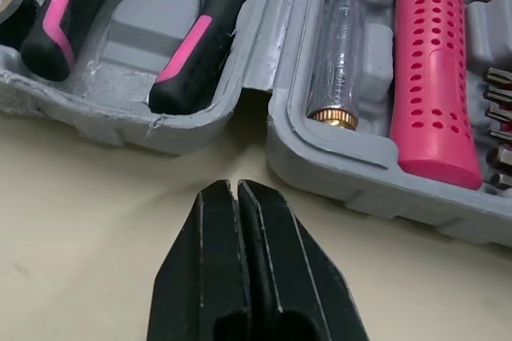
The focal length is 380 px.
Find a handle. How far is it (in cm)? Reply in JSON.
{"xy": [179, 91], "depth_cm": 9.8}
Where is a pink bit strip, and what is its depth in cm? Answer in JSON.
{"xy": [179, 59], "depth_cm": 10.2}
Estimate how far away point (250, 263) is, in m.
0.067
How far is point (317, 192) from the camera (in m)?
0.106
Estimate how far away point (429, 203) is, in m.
0.096
